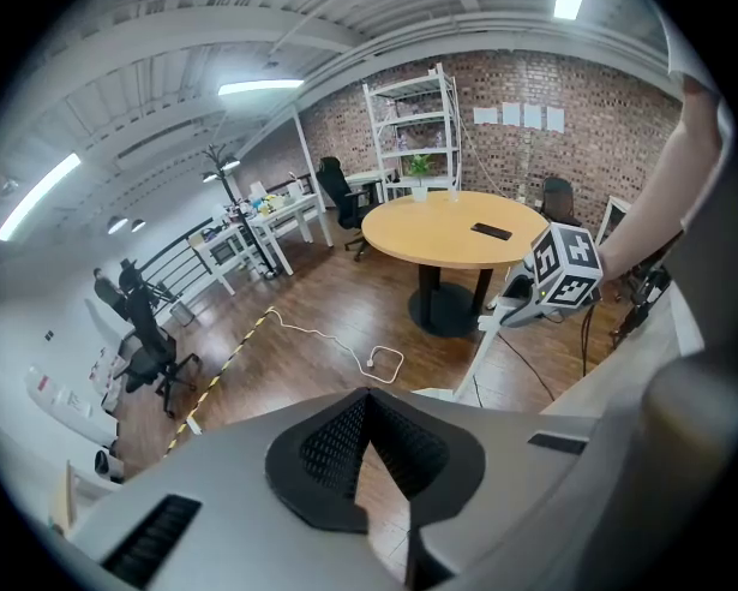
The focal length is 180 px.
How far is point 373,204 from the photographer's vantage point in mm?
2068

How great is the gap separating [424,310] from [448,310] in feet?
0.94

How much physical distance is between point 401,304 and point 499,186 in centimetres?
230.5

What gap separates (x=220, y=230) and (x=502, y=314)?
9.832ft

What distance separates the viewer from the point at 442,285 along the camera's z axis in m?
1.52

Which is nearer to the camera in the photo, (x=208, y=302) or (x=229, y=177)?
(x=208, y=302)

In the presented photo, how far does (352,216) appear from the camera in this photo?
183.5 centimetres

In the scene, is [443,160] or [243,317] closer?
[243,317]

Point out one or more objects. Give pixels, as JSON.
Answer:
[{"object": "handle", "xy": [487, 341]}]

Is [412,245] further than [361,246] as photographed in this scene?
No

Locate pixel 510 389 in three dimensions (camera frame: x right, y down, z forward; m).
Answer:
(0.807, 0.539, 0.807)

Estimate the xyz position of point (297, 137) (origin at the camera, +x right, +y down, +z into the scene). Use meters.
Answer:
(-1.659, -3.657, 3.199)

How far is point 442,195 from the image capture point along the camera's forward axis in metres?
1.10

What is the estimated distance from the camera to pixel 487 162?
6.139 ft

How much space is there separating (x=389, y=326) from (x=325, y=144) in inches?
154.17

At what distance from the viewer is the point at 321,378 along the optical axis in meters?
1.10

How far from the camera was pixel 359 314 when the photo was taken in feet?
4.81

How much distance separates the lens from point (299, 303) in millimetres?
1710
